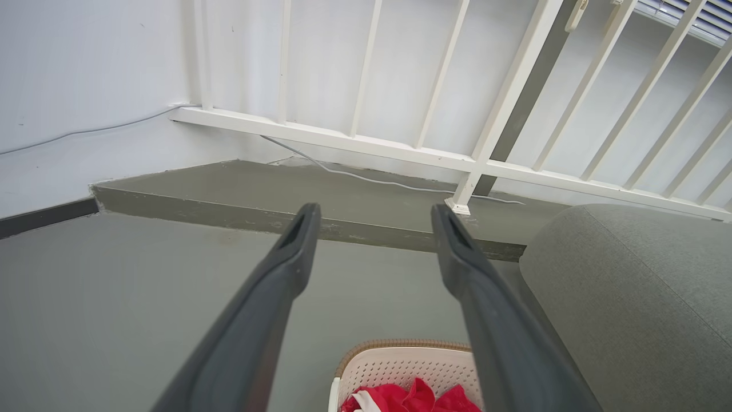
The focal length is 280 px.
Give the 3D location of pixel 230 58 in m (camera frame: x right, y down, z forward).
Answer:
(-0.352, -0.365, 0.724)

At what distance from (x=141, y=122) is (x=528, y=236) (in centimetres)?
112.2

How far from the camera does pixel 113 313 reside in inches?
19.55

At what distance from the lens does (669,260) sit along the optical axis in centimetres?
42.7

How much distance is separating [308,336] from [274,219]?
0.31 meters

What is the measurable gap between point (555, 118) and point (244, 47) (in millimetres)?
1025

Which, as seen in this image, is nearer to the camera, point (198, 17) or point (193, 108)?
point (198, 17)

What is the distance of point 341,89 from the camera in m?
0.83

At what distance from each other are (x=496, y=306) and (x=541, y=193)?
1.27 metres

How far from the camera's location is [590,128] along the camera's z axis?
0.97 m

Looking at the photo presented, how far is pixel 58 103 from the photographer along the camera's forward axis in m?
0.53

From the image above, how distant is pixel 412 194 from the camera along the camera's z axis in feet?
3.09

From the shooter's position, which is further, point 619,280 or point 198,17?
point 198,17

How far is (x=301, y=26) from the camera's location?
0.72 m

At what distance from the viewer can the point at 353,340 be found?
1.823ft

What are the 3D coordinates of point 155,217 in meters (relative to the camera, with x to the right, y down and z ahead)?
(-0.539, 0.055, 0.707)

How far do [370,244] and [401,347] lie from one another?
1.247ft

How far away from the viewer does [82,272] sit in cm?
54.6

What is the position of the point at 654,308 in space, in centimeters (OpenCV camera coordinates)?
(43.9, 17.0, 39.5)

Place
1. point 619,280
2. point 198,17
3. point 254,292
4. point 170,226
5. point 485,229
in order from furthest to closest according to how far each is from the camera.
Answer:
point 485,229
point 170,226
point 198,17
point 619,280
point 254,292

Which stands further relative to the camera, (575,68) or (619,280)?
(575,68)

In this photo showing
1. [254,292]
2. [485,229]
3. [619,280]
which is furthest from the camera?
[485,229]

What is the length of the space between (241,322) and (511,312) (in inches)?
2.51
